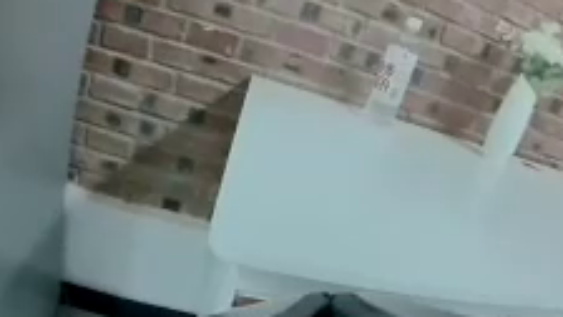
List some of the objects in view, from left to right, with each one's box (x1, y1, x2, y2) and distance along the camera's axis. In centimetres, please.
- clear plastic bottle: [364, 18, 422, 123], 71.8 cm
- white vase: [483, 75, 538, 158], 76.6 cm

